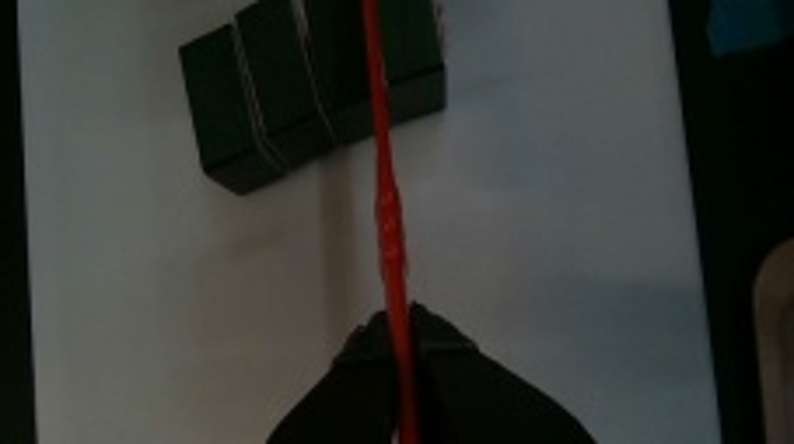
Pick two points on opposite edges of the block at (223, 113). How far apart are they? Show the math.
Actual span: about 2.1 cm
Opposite edges: (194, 124), (250, 104)
Span in pixels = sqrt((250 - 194)^2 + (124 - 104)^2) = 59 px
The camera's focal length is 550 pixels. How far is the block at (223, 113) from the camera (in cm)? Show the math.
Depth = focal length * actual span / span in pixels = 550 * 2.1 / 59 = 19.6 cm
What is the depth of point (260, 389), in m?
0.22
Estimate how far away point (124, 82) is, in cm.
23.4
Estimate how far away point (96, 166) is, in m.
0.23
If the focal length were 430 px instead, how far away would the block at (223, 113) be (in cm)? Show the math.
Depth = focal length * actual span / span in pixels = 430 * 2.1 / 59 = 15.3 cm
